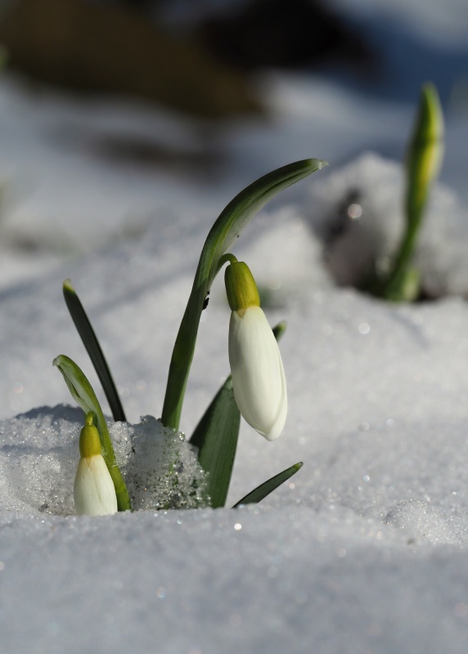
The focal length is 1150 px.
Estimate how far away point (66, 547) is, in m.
0.157
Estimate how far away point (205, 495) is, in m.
0.190
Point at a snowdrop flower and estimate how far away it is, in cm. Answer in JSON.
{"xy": [254, 356], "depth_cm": 16.3}
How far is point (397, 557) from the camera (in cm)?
15.4
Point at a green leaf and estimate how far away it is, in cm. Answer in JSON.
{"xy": [210, 269], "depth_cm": 17.4}
